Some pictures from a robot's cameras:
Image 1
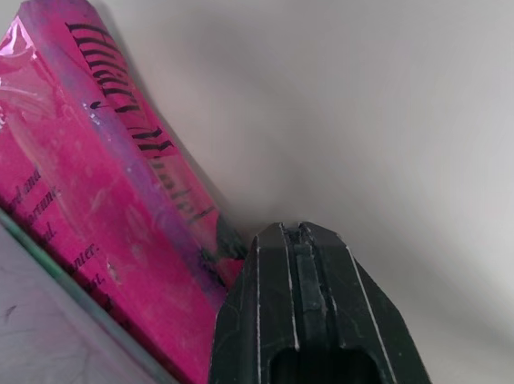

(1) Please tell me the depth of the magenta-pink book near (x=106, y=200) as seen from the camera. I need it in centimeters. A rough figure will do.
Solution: 9 centimetres
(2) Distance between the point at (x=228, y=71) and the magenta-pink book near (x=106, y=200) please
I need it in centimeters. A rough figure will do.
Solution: 5 centimetres
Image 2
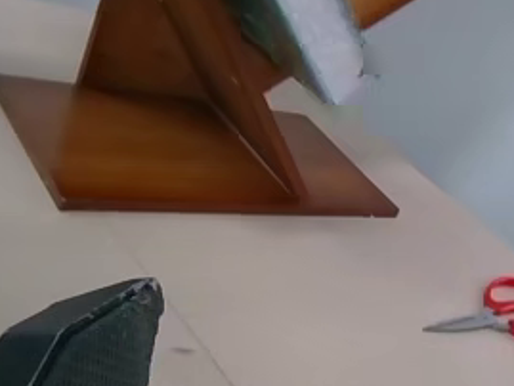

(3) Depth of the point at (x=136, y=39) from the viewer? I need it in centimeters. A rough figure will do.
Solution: 59 centimetres
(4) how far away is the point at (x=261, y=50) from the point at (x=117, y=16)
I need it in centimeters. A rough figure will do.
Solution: 15 centimetres
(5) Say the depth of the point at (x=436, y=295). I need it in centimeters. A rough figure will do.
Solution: 54 centimetres
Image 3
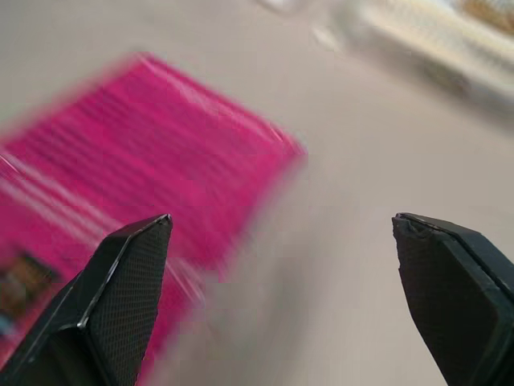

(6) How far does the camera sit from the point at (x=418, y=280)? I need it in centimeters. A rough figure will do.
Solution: 8 centimetres
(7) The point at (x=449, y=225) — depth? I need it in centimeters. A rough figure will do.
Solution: 8 centimetres
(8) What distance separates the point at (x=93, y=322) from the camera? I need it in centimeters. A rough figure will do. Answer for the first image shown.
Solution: 10 centimetres
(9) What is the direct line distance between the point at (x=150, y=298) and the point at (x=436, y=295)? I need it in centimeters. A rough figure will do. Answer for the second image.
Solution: 46 centimetres
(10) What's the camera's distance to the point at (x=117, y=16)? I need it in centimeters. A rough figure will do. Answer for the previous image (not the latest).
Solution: 58 centimetres
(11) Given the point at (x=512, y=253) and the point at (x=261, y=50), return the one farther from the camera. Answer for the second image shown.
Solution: the point at (x=512, y=253)
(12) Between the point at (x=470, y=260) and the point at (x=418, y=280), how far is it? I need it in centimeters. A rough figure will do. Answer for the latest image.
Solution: 2 centimetres
